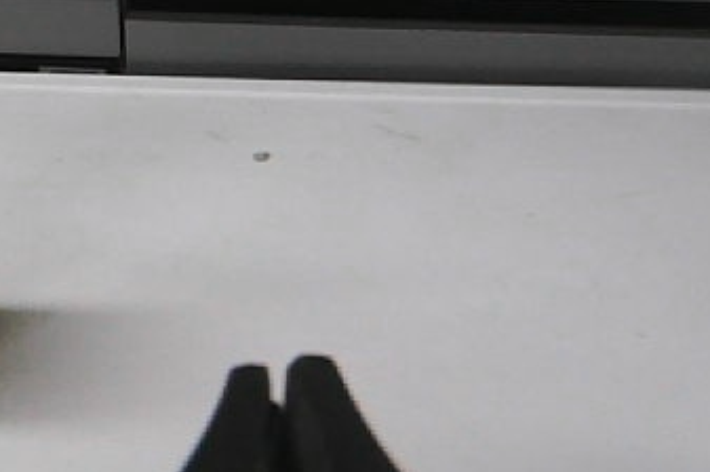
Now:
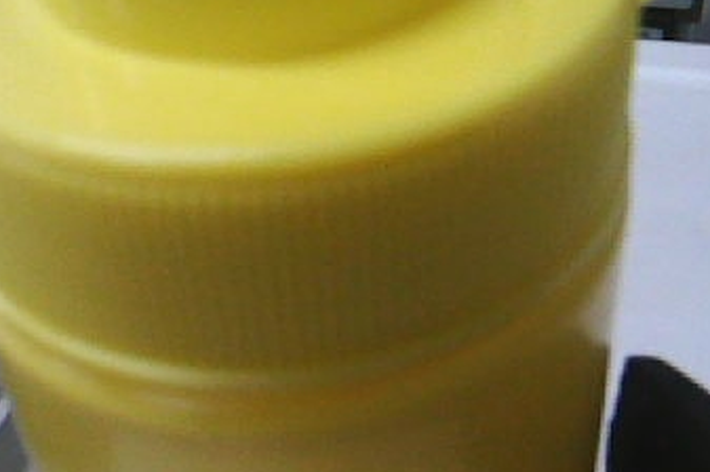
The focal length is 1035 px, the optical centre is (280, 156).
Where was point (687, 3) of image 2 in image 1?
[117, 53]
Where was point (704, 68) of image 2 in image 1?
[123, 86]
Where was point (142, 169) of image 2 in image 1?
out of view
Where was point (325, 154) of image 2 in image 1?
out of view
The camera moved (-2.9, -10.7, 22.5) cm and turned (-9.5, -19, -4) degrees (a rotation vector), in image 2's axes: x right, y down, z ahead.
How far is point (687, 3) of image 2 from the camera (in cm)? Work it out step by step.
In image 1: (117, 53)
Lens distortion: small
Without the rotation = (117, 53) rotated by (9.5, 19, 4) degrees = (478, -127)
Disparity in x = 478 − 687 = -209 px
Pixels from centre = 478 − 280 = 198 px
Depth = (focal length × move right − pixels from centre × move ahead) / disparity = (1035 × (-2.9) − 198 × 22.5) / (-209) = (-3001.5 − 4455) / (-209) = -7456.5 / (-209) = 35.7 cm
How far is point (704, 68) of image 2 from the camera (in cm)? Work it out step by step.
In image 1: (123, 86)
Lens distortion: small
Without the rotation = (123, 86) rotated by (9.5, 19, 4) degrees = (482, -91)
Disparity in x = 482 − 704 = -222 px
Pixels from centre = 482 − 280 = 202 px
Depth = (focal length × move right − pixels from centre × move ahead) / disparity = (1035 × (-2.9) − 202 × 22.5) / (-222) = (-3001.5 − 4545) / (-222) = -7546.5 / (-222) = 34.0 cm
